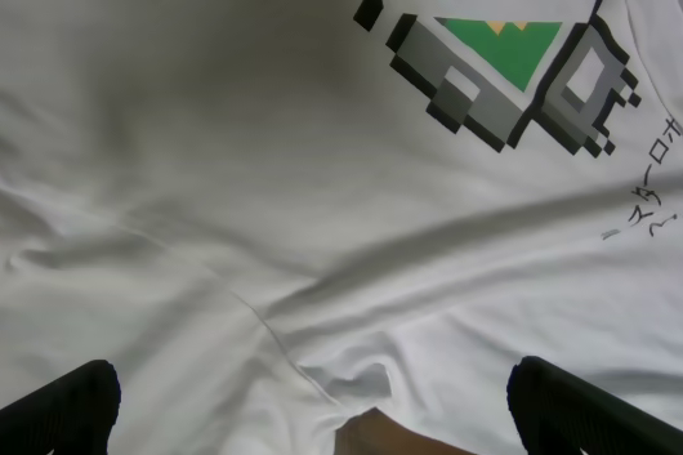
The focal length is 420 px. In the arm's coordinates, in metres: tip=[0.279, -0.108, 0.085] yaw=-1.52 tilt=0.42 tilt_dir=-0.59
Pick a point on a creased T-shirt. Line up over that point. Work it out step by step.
Creased T-shirt: at (307, 204)
Spot straight below the gripper: (257, 281)
Offset right in the picture ~ 0.022 m
Offset up in the picture ~ 0.034 m
Picture right, in the arm's axes = (cos(yaw), sin(yaw)) = (cos(-1.52), sin(-1.52)) = (0.051, -0.999)
Picture up, in the arm's axes = (-sin(yaw), cos(yaw)) = (0.999, 0.051)
Move = offset right * picture right + offset up * picture up = 0.022 * (0.051, -0.999) + 0.034 * (0.999, 0.051) = (0.035, -0.020) m
Target = tip + move = (0.279, -0.108) + (0.035, -0.020) = (0.314, -0.128) m
Distance to move = sqrt(0.035**2 + (-0.020)**2) = 0.040 m
Lined up before moving (within 0.02 m)? 0.040 >= 0.02, so no
